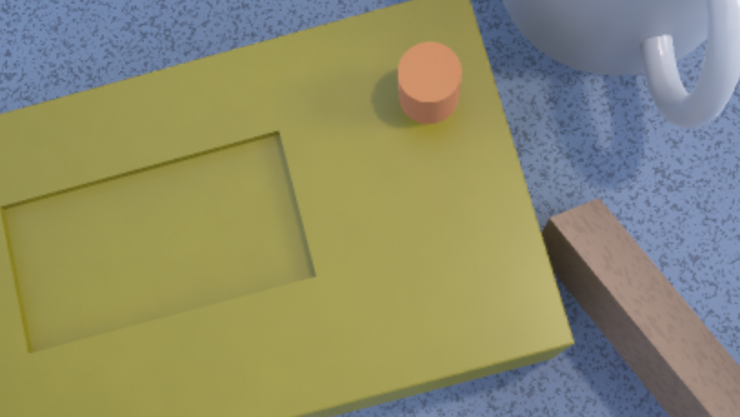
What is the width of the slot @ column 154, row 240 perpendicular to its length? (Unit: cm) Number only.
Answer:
4.6
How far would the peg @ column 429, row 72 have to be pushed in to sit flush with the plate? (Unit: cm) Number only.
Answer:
1.9
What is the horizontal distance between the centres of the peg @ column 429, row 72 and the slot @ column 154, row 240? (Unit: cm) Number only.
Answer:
9.2
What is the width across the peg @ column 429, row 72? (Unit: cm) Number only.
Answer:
1.8
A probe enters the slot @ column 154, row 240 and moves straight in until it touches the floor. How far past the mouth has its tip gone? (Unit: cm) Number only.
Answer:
0.4
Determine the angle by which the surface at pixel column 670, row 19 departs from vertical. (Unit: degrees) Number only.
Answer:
0
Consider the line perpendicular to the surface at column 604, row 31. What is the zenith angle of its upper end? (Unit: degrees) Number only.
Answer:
90
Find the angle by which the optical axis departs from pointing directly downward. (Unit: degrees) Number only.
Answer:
14
